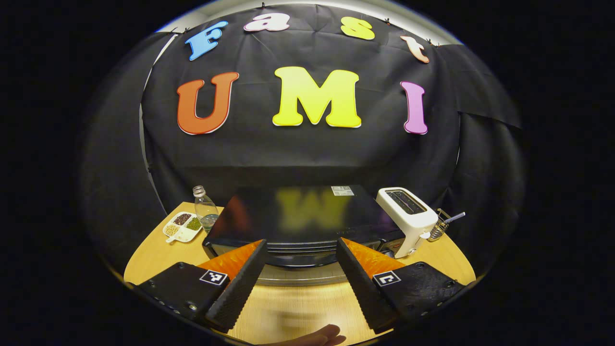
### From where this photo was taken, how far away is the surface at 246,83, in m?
0.450

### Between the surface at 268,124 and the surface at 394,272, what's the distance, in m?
0.557

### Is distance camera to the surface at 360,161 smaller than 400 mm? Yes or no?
No.

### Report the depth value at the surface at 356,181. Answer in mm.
604

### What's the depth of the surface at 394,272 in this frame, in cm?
6.3

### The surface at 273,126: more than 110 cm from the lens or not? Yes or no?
No.

